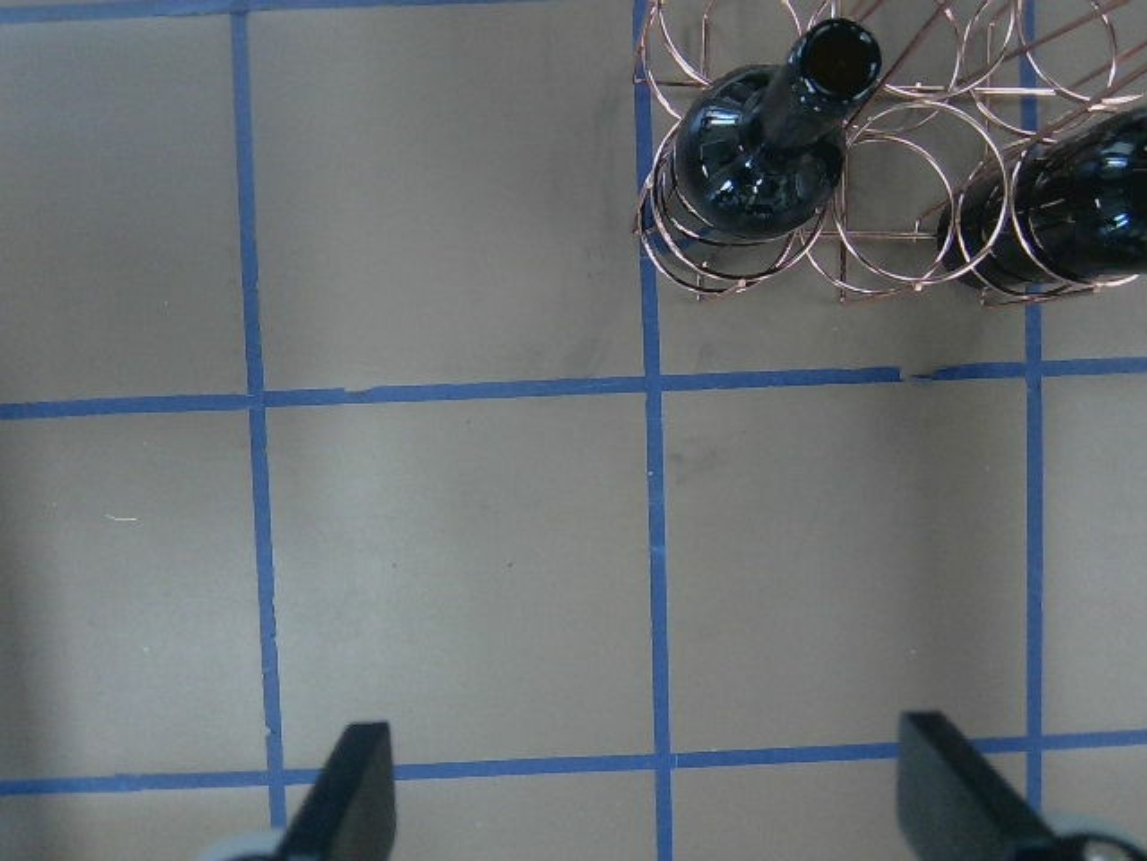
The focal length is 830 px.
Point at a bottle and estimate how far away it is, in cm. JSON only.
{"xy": [758, 147], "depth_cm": 31.8}
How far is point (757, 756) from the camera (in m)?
0.53
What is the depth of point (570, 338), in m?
0.51
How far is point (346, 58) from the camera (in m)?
0.50
